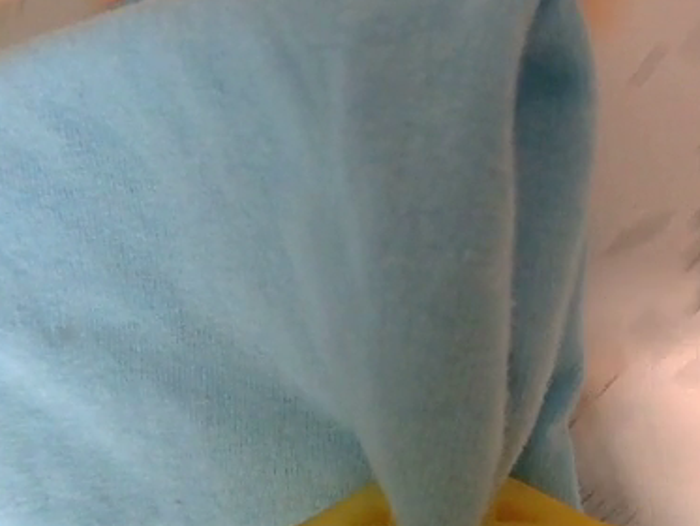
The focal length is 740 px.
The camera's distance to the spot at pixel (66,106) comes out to 0.109 meters.
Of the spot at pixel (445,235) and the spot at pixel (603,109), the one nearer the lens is the spot at pixel (445,235).
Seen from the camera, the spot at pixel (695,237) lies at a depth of 0.111 meters.
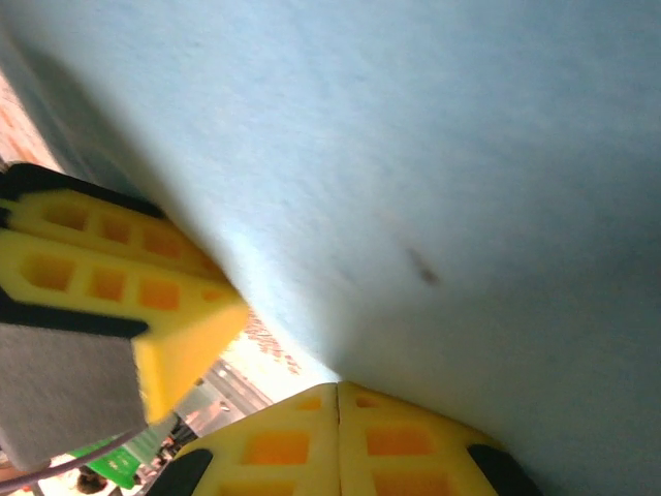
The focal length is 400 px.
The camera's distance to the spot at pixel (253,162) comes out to 0.071 meters.
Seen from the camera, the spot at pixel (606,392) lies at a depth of 0.051 meters.
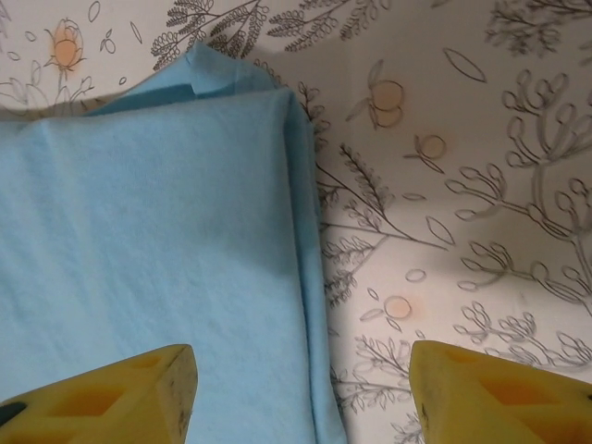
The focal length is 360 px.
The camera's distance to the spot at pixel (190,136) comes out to 0.116 meters.
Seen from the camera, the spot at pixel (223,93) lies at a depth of 0.116 meters.
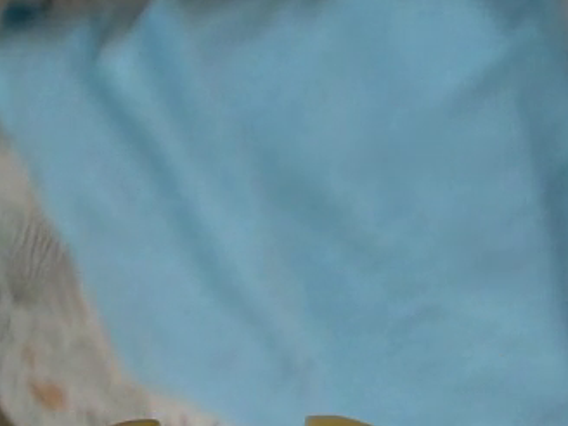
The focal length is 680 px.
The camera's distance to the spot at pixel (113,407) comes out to 0.479 meters.
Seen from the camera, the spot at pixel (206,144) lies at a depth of 0.232 meters.
